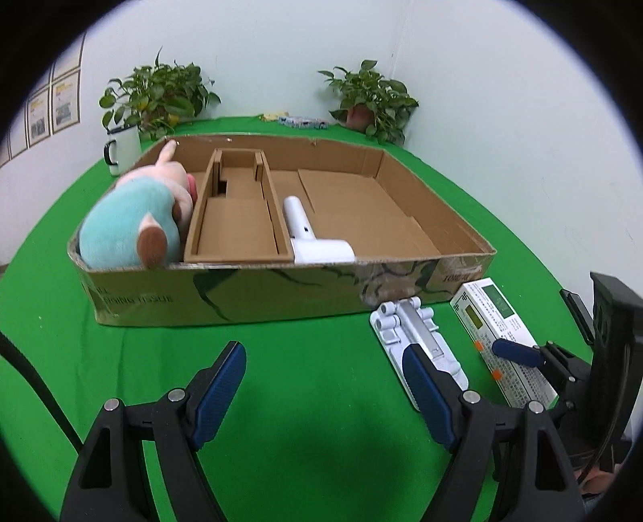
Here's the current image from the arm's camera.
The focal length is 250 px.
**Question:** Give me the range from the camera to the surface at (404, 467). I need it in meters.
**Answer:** 0.138 meters.

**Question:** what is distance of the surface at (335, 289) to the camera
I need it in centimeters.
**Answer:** 20.2 centimeters.

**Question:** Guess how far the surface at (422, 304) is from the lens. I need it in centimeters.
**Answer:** 26.1 centimeters.

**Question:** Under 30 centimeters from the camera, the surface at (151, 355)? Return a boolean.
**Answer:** True

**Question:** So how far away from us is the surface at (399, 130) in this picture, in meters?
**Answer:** 0.899 meters.

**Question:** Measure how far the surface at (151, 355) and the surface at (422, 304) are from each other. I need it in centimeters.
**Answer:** 27.6 centimeters.

